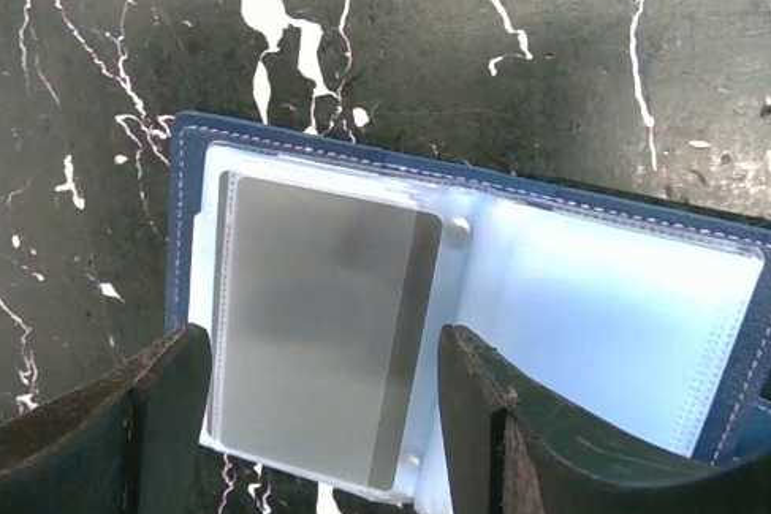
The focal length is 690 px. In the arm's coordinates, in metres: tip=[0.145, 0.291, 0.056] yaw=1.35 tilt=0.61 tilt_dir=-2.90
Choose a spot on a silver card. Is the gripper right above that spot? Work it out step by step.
Silver card: at (315, 325)
Going straight down, the gripper lands at: (358, 289)
Error right in the image ≈ -0.012 m
Error up in the image ≈ -0.011 m
Image right, in the arm's axes = (cos(yaw), sin(yaw)) = (cos(1.35), sin(1.35)) = (0.219, 0.976)
Image up, in the arm's axes = (-sin(yaw), cos(yaw)) = (-0.976, 0.219)
Move = error right × image right + error up × image up = -0.012 × (0.219, 0.976) + (-0.011) × (-0.976, 0.219) = (0.008, -0.014) m
Target = tip + move = (0.145, 0.291) + (0.008, -0.014) = (0.153, 0.277) m
Length of the move = √(0.008² + (-0.014)²) = 0.016 m
Lined up (within 0.02 m)? 0.016 < 0.02, so yes
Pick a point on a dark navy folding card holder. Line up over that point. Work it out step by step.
Dark navy folding card holder: at (632, 318)
Going straight down, the gripper lands at: (358, 289)
Error right in the image ≈ 0.067 m
Error up in the image ≈ 0.000 m
Image right, in the arm's axes = (cos(yaw), sin(yaw)) = (cos(1.35), sin(1.35)) = (0.219, 0.976)
Image up, in the arm's axes = (-sin(yaw), cos(yaw)) = (-0.976, 0.219)
Move = error right × image right + error up × image up = 0.067 × (0.219, 0.976) + 0.000 × (-0.976, 0.219) = (0.015, 0.065) m
Target = tip + move = (0.145, 0.291) + (0.015, 0.065) = (0.160, 0.356) m
Length of the move = √(0.015² + 0.065²) = 0.067 m
Lined up to begin with (within 0.02 m)? 0.067 ≥ 0.02, so no
